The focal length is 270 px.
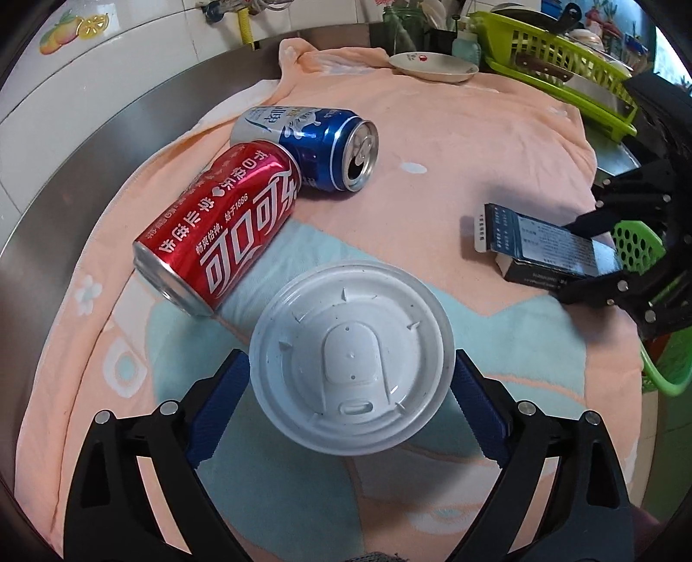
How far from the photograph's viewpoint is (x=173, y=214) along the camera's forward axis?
0.368 feet

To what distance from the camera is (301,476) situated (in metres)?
0.101

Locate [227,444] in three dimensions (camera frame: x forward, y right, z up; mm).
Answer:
(110, -63, -85)

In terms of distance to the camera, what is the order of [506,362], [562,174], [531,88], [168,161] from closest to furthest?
[506,362] < [562,174] < [168,161] < [531,88]

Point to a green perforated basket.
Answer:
(661, 372)

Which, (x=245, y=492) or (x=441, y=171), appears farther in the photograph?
(x=441, y=171)

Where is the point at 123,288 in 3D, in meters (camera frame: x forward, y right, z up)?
(0.172, -0.196, -0.007)

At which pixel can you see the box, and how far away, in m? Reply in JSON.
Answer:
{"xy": [541, 242], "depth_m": 0.136}

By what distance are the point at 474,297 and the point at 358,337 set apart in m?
0.073

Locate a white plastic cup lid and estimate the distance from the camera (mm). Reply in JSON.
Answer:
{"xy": [350, 359], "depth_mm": 120}

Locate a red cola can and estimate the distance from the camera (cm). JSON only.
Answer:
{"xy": [216, 229], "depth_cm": 12.2}

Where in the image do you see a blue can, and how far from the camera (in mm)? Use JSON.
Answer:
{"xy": [321, 147], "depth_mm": 155}

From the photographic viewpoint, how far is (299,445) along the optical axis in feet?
0.361

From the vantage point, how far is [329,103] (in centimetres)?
31.5

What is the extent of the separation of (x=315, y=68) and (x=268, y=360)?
58.5cm

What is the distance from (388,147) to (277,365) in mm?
218

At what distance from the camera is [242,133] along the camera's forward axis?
0.174m

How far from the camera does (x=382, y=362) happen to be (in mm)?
119

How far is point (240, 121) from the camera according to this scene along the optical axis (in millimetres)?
177

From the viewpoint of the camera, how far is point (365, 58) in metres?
0.415

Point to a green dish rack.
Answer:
(562,55)

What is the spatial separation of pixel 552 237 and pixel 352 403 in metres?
0.160

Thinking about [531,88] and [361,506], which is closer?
[361,506]
